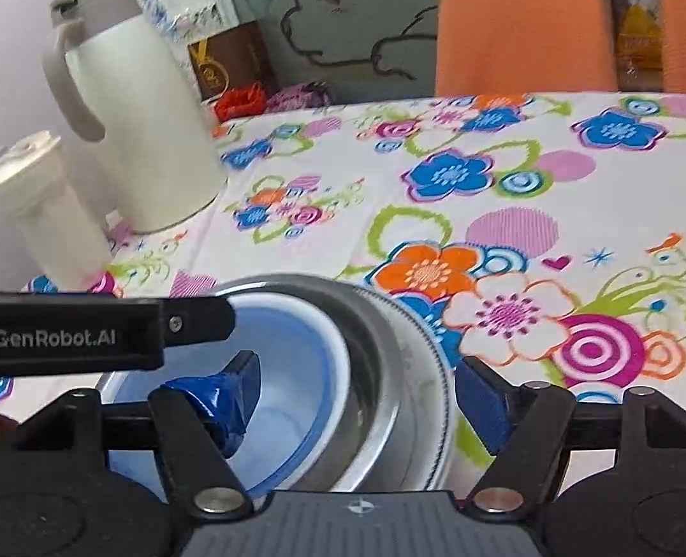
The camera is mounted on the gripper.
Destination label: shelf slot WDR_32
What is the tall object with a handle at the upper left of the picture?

It is a pale jug or pitcher with a grey handle.

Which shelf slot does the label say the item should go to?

The item should go to shelf slot WDR_32.

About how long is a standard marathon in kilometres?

About 42 kilometres

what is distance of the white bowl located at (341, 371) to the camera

~15.6 centimetres

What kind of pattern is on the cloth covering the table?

The cloth has a bright pattern of flowers, circles and curly green stems on a white background.

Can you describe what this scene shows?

A black gripper is held over a table with a colourful cloth, close to a stack of dishes with a blue bowl on top. A pale pitcher and a lighter container stand on the left. An orange chair back or similar panel is visible behind the table.

